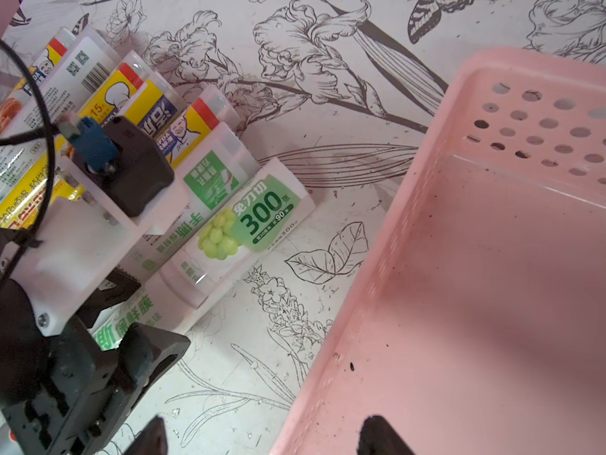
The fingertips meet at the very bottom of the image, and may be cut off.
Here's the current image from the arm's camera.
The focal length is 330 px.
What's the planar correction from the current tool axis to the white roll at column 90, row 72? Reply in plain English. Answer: The alignment correction needed for the white roll at column 90, row 72 in the gripper's own frame is 6.9 inches to the left and 3.6 inches up.
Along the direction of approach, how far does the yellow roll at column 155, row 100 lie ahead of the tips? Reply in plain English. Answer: Roughly 10.2 inches ahead of the tips.
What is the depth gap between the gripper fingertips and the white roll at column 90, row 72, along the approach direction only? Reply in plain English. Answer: 11.8 inches in the pointing direction.
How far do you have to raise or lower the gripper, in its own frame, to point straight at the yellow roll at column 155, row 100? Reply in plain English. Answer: In the end effector's frame, the vertical correction needed to align with the yellow roll at column 155, row 100 is 2.7 inches up.
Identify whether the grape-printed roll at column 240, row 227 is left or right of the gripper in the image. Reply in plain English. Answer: Left, no doubt.
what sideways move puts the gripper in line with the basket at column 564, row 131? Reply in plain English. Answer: Around 6.3 inches to the right.
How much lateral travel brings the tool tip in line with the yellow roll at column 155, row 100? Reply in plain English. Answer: 4.0 inches to the left to line up with the yellow roll at column 155, row 100.
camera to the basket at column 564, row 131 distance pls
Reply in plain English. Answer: About 7.0 inches.
